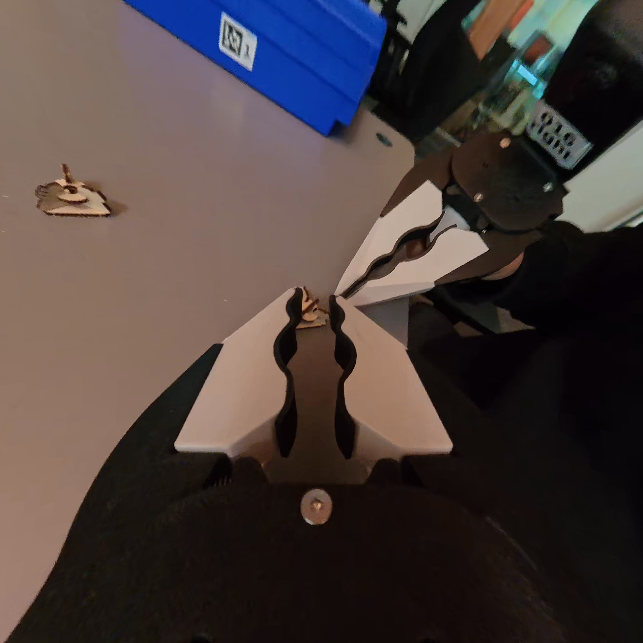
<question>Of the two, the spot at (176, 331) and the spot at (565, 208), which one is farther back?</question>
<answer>spot at (565, 208)</answer>
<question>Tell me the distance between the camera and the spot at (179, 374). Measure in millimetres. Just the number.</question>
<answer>144</answer>
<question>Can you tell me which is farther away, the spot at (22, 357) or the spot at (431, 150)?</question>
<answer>spot at (431, 150)</answer>
